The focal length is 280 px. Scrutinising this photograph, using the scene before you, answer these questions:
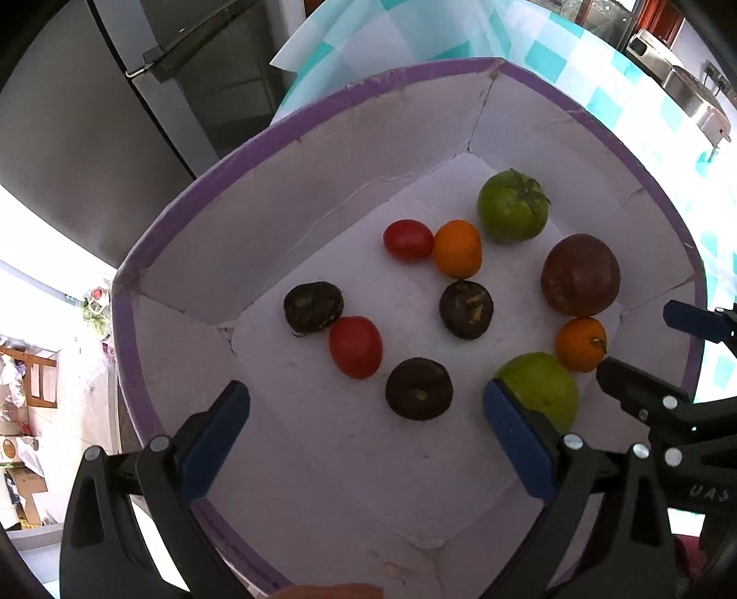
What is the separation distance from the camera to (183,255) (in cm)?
13.0

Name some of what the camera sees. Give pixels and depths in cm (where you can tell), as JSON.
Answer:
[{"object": "green apple", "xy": [546, 387], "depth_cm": 14.9}, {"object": "metal pot", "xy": [696, 97]}, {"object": "steel fridge", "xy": [92, 115]}, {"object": "dark red apple", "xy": [581, 273], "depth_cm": 16.2}, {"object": "green tomato", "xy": [512, 206], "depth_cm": 18.6}]

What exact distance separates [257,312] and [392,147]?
0.17 meters

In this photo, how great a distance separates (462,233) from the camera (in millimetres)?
195

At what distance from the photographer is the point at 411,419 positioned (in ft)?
0.58

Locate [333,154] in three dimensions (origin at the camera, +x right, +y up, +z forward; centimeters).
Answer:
(-2.2, 9.7, 16.0)

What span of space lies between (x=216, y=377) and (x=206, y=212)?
0.10 m

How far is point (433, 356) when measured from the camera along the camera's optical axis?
0.20 metres

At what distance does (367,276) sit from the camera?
0.22 metres

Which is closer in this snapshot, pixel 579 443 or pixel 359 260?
pixel 579 443

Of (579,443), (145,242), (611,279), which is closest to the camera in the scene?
(579,443)

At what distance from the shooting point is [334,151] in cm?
15.9

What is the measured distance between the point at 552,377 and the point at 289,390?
0.19 metres

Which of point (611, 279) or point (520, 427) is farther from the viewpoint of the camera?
point (611, 279)

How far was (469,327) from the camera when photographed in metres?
0.19

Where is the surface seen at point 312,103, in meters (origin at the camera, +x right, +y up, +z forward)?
(-0.030, 0.110, 0.122)

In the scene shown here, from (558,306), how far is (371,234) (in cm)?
16.5

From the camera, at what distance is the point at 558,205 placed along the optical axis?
22.2 centimetres
